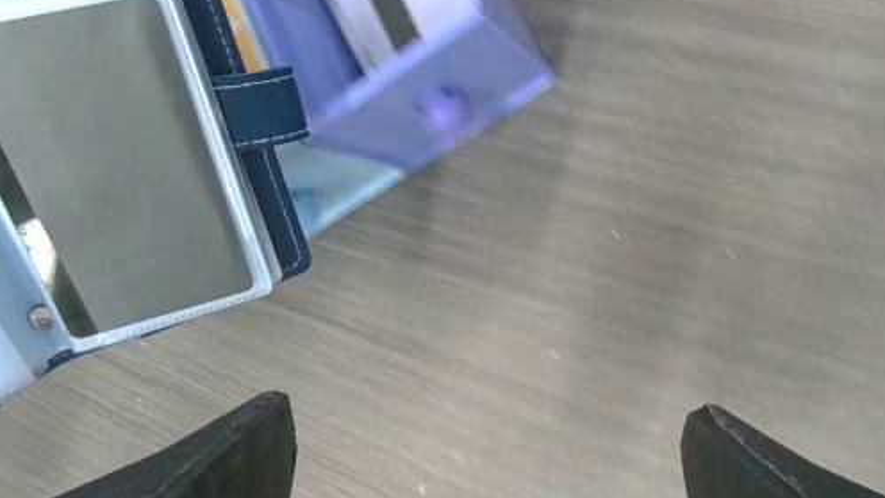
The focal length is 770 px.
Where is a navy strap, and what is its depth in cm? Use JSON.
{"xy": [259, 97], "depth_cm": 21.0}
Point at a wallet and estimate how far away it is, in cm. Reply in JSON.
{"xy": [16, 200], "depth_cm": 19.9}
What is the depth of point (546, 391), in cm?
31.1
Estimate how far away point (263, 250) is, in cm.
22.5
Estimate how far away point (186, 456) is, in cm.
11.0
